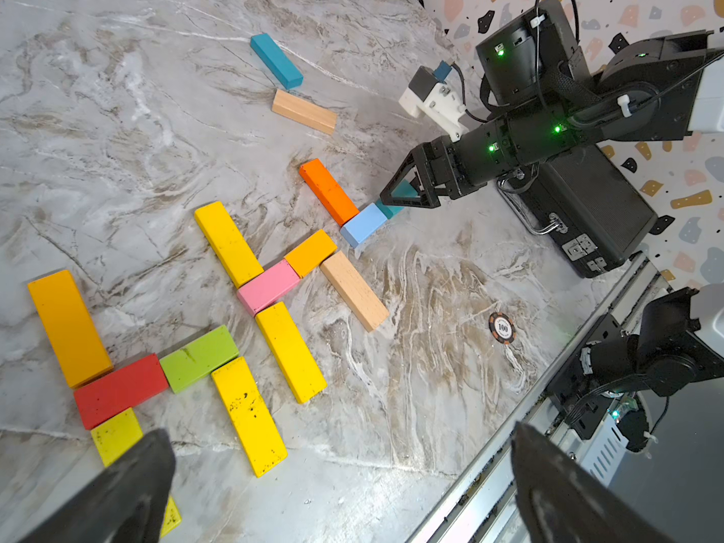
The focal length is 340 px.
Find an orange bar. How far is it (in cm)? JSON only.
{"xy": [321, 182], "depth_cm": 43.0}
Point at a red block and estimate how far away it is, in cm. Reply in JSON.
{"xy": [138, 381], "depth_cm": 27.6}
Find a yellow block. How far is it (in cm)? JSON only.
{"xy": [297, 364], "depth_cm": 32.6}
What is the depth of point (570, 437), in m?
0.414
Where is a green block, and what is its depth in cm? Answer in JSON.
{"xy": [206, 353], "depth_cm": 30.4}
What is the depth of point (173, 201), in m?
0.367
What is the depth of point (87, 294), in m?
0.302
